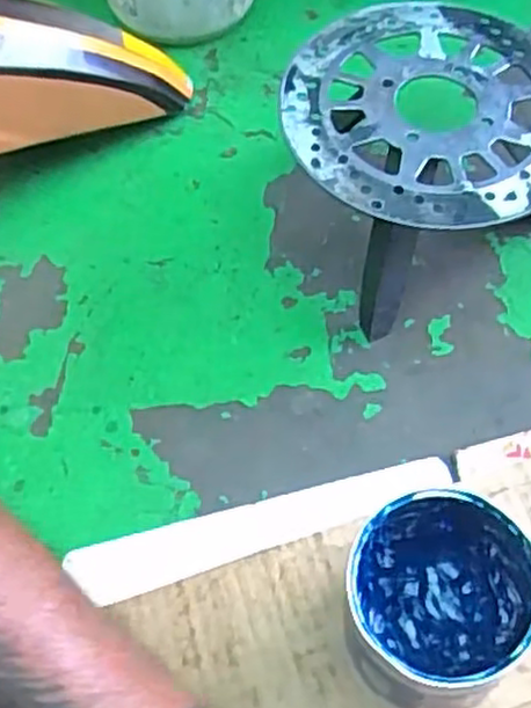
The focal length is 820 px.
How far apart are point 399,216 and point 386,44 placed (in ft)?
0.523

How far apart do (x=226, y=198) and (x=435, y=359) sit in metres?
0.229

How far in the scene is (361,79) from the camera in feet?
1.861

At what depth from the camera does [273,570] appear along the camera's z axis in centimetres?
52.1

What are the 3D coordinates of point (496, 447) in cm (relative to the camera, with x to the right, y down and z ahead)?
(15.9, 6.4, 55.5)

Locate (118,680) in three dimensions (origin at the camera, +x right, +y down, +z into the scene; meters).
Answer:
(-0.056, 0.125, 0.322)

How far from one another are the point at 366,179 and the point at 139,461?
0.247 m

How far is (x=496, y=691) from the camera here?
47.3 centimetres

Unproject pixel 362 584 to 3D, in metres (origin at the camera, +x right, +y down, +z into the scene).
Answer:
(0.054, 0.127, 0.453)

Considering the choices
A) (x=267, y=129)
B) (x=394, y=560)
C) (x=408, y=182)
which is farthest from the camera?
(x=267, y=129)

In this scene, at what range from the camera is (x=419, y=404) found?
578mm

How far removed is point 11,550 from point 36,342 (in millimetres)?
326

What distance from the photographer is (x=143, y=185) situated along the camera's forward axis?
2.331ft

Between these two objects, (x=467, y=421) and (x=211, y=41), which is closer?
(x=467, y=421)

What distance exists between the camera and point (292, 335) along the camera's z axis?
2.029 ft

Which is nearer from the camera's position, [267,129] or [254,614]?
[254,614]

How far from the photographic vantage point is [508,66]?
1.857 feet

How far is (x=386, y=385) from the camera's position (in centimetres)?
59.2

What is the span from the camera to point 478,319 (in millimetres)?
614

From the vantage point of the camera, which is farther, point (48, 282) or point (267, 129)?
point (267, 129)

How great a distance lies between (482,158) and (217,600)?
1.083ft

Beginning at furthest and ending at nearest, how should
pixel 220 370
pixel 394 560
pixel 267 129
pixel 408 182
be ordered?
1. pixel 267 129
2. pixel 220 370
3. pixel 408 182
4. pixel 394 560

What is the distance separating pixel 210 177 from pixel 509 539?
40.8 cm
